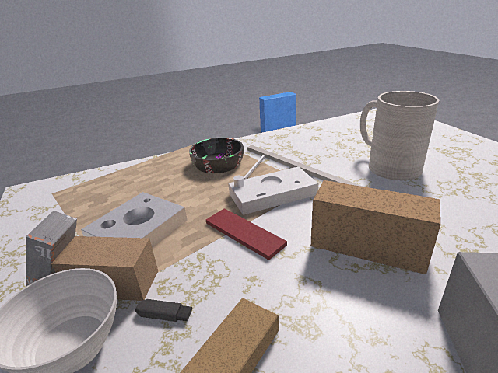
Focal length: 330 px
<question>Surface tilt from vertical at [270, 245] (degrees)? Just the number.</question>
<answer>90</answer>
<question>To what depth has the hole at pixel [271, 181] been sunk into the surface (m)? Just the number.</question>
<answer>0.005</answer>
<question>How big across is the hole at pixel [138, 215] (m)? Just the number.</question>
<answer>0.038</answer>
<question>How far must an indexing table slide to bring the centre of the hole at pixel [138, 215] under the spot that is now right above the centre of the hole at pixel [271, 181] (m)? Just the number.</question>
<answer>0.184</answer>
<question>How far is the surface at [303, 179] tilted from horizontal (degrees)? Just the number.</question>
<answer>0</answer>
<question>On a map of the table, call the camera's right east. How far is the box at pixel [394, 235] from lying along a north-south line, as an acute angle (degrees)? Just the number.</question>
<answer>63</answer>
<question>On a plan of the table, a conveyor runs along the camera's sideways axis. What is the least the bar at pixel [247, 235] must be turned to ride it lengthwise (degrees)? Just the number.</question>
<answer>43</answer>
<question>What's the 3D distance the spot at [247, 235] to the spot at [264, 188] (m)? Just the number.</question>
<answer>0.089</answer>
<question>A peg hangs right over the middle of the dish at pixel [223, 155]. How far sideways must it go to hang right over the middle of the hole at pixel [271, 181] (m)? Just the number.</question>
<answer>0.136</answer>
